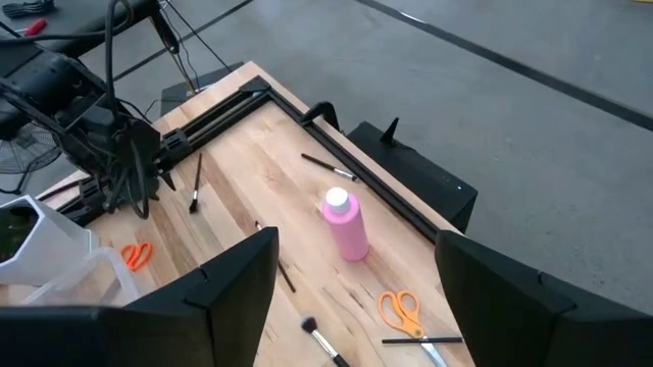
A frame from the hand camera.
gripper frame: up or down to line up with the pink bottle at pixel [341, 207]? down
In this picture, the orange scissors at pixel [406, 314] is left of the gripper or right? right
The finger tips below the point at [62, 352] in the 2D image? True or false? False
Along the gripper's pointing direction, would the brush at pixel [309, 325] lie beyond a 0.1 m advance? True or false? True
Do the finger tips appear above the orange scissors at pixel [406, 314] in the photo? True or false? True
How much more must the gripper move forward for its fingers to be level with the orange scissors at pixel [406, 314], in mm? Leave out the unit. 280
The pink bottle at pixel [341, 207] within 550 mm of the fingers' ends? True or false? True
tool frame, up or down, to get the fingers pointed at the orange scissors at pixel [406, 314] down
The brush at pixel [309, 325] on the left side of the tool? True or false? True
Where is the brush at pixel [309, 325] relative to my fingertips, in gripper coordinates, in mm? 36 to the left / 308 down / 285 forward
